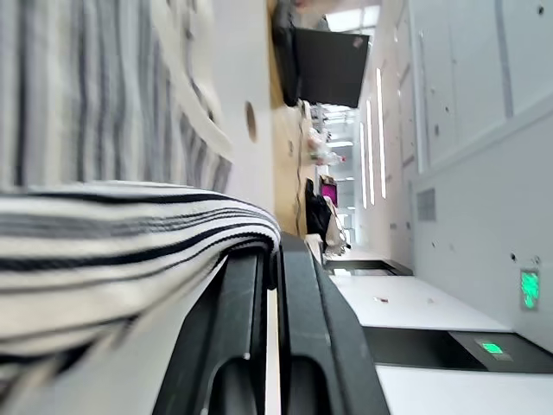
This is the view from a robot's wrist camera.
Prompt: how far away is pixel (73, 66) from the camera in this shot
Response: 99 millimetres.

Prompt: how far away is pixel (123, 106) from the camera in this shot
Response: 120 millimetres.

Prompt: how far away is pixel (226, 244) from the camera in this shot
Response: 82 millimetres.

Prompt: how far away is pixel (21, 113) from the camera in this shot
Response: 85 millimetres.

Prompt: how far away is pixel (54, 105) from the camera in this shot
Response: 94 millimetres.

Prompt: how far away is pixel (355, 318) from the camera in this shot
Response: 61 millimetres.

